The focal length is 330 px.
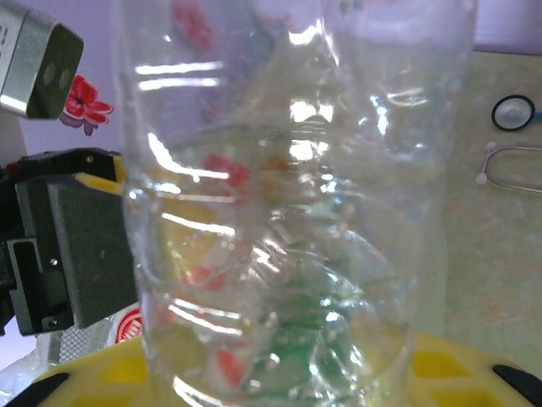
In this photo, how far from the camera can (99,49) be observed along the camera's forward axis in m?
0.573

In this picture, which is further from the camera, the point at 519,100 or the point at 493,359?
the point at 519,100

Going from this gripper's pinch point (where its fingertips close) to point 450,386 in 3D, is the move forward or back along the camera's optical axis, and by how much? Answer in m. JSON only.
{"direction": "back", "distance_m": 0.036}

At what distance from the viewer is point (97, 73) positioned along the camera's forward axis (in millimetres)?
585

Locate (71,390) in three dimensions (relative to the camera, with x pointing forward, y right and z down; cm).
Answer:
(5.9, -3.6, 3.4)

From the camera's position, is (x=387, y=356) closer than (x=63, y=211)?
Yes

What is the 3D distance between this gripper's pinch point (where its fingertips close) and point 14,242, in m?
0.101

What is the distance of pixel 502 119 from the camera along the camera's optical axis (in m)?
0.433

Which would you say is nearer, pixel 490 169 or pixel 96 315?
pixel 96 315

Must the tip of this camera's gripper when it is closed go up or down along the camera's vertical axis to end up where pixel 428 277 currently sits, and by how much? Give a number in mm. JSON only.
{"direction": "down", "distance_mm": 56}

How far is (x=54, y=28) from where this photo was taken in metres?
0.133

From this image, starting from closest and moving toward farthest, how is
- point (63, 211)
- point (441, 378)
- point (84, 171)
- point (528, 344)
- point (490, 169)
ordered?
point (441, 378)
point (63, 211)
point (84, 171)
point (528, 344)
point (490, 169)

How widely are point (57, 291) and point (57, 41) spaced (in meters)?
0.103

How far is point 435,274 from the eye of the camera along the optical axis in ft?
1.337

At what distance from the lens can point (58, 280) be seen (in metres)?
0.124

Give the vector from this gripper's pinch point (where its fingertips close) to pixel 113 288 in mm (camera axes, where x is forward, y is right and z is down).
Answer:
(41, -67, -2)

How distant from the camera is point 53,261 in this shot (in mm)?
122

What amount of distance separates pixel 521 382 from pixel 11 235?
6.43 inches

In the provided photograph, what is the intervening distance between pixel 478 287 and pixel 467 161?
0.556 ft

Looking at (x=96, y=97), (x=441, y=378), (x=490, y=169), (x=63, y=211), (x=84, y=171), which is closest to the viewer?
(x=441, y=378)

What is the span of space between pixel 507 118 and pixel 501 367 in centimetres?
47.5

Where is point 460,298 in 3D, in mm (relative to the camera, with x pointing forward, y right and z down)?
(385, 220, 111)

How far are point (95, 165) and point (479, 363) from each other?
203 millimetres

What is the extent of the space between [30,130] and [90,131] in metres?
0.093

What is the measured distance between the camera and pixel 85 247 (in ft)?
0.404

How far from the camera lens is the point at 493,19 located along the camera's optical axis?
467 mm

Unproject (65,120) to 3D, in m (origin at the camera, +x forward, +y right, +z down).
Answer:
(0.574, -0.365, -0.146)
